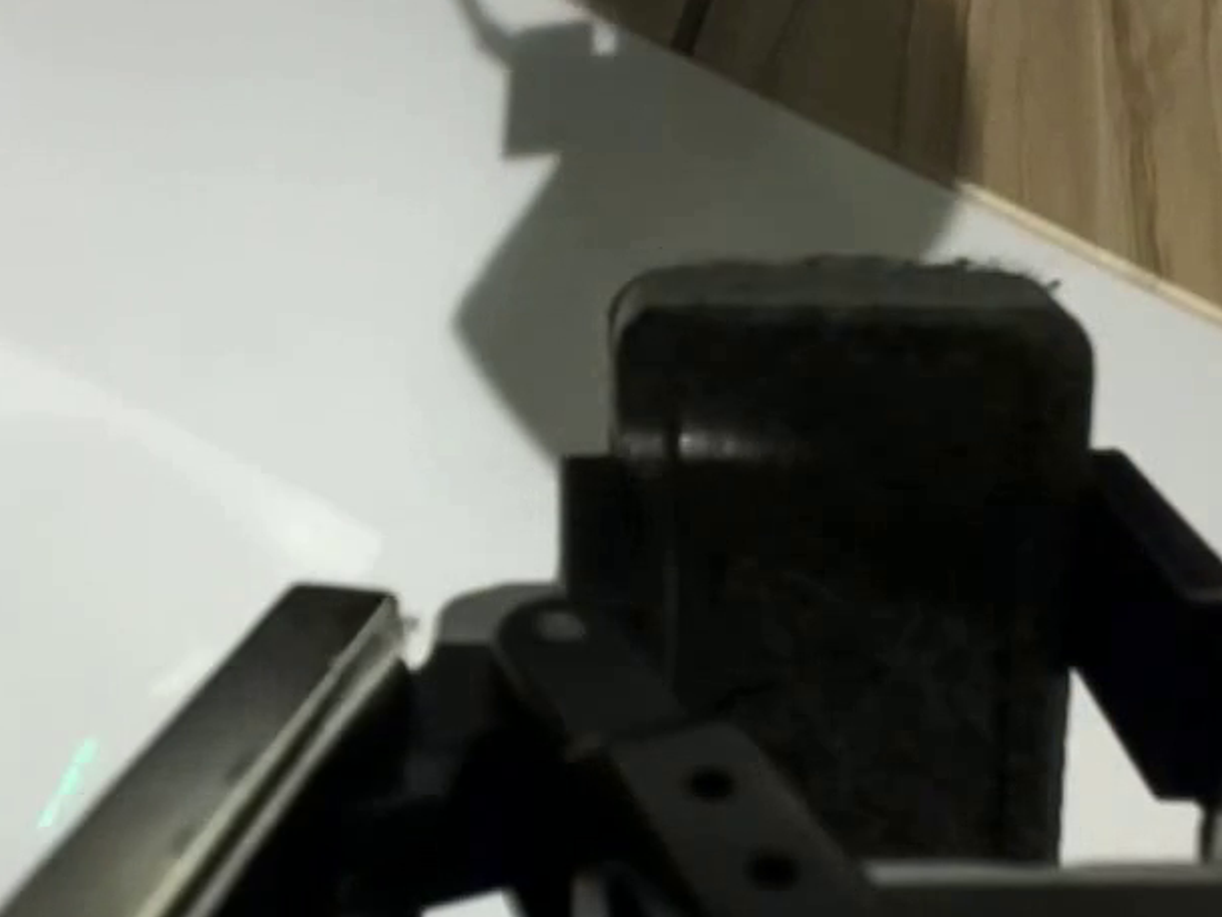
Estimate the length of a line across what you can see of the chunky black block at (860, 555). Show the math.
Actual size ≈ 5.4 cm
Edge pixels: (563, 534), (1064, 571)
Size in the image = √((1064 − 563)² + (571 − 534)²) = 502 px
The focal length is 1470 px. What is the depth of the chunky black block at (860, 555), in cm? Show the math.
Depth = focal length × actual size ÷ size in the image = 1470 × 5.4 ÷ 502 = 15.8 cm
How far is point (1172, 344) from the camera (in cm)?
64.1
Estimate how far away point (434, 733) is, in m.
0.116
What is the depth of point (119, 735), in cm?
37.3
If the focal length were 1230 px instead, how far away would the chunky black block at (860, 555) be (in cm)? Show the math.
Depth = focal length × actual size ÷ size in the image = 1230 × 5.4 ÷ 502 = 13.2 cm
